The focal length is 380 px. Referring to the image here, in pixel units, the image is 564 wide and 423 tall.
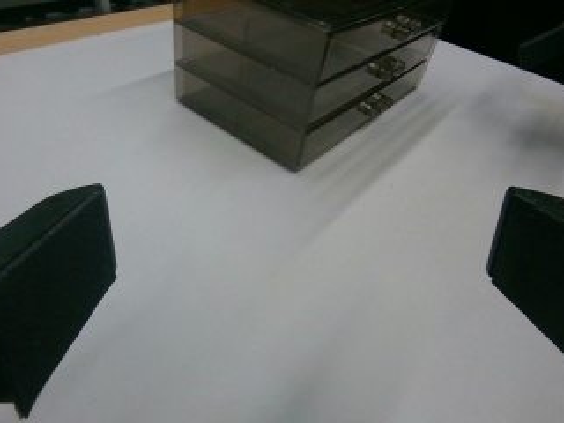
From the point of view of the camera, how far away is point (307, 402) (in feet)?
0.553

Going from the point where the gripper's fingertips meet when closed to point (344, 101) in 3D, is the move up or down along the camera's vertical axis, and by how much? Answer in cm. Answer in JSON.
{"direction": "up", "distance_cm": 8.5}

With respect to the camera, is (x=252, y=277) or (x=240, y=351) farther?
(x=252, y=277)

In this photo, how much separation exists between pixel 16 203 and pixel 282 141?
0.174 metres

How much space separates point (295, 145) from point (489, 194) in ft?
0.536

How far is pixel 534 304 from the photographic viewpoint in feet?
0.263

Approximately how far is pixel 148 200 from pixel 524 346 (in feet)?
0.766

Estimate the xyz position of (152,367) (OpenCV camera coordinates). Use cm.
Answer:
(-5.8, 7.0, 16.9)

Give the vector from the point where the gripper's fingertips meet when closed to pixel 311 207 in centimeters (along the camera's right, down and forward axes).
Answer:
(1.2, -0.5, 15.2)

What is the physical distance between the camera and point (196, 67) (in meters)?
0.294

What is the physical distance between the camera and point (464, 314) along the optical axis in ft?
0.715

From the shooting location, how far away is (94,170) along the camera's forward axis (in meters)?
0.255

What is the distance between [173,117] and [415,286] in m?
0.227

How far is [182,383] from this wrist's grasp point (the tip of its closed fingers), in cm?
10.4

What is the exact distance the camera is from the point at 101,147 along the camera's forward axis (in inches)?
10.77

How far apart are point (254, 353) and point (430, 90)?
0.379m

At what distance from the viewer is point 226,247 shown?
225 millimetres

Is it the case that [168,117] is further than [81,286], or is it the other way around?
[168,117]

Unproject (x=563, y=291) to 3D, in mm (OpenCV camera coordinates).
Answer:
(54, 15, 74)

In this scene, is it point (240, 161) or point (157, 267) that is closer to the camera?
point (157, 267)

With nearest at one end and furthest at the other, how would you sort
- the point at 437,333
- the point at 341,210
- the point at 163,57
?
the point at 437,333 → the point at 341,210 → the point at 163,57

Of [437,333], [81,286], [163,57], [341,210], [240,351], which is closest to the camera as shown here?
[81,286]

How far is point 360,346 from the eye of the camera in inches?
7.61

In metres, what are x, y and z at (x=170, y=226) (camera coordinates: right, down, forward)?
(-0.068, 0.009, 0.230)

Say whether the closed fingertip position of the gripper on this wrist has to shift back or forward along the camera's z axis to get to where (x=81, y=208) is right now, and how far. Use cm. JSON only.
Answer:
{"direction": "back", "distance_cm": 3.8}

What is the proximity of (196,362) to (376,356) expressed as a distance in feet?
0.287

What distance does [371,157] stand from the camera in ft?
1.050
